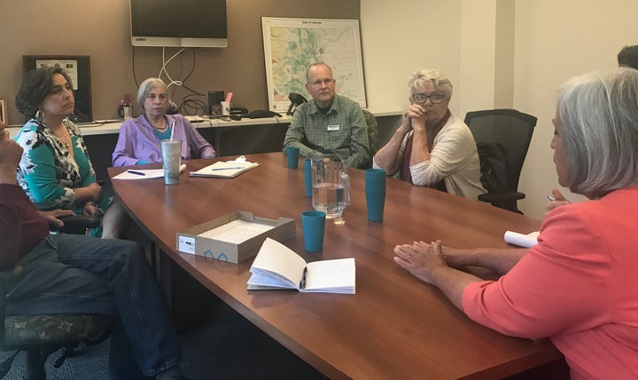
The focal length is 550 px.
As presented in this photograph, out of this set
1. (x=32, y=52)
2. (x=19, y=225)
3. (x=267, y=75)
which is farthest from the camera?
(x=267, y=75)

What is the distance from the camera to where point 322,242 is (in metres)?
1.46

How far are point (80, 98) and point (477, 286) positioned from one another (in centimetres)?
390

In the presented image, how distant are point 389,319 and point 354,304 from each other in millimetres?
94

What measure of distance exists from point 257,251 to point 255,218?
0.23m

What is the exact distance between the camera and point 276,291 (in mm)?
1198

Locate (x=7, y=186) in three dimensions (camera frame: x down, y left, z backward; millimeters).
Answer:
(-12, 950, -1670)

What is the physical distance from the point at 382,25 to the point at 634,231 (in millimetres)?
4446

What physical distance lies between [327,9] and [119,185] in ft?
11.3

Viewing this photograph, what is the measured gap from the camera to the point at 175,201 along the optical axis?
2.10 meters

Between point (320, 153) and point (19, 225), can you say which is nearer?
point (19, 225)

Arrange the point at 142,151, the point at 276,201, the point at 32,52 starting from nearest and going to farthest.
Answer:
the point at 276,201 < the point at 142,151 < the point at 32,52

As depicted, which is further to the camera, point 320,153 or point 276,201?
point 320,153

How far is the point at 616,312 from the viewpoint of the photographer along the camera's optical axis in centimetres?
91

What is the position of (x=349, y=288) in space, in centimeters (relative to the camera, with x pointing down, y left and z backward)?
(21, -7, -118)

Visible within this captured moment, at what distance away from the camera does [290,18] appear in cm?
508

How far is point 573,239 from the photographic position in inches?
36.1

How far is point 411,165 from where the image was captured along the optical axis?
2453mm

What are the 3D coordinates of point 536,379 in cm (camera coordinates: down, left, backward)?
(41, -47, -119)

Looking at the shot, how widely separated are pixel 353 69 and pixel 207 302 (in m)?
3.37

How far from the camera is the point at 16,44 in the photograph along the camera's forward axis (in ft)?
13.3

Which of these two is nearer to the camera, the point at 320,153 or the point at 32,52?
the point at 320,153

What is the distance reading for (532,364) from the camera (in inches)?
37.0
